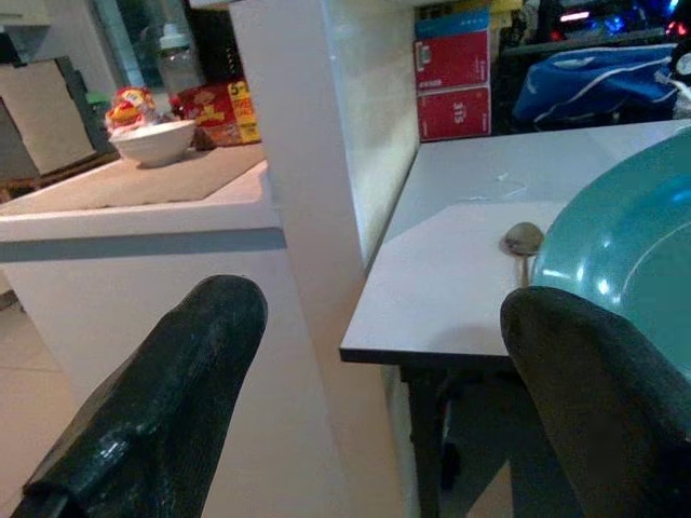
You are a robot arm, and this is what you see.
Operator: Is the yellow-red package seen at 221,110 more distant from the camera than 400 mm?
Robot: yes
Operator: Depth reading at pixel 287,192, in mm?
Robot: 459 mm
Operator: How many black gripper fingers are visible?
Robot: Two gripper fingers.
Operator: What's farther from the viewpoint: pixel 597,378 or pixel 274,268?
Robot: pixel 274,268
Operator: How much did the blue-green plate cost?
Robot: The photo can't show what the plate cost.
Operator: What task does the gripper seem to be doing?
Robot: It may be about to handle the dishware on the white table, though it's not clear exactly what the task is.
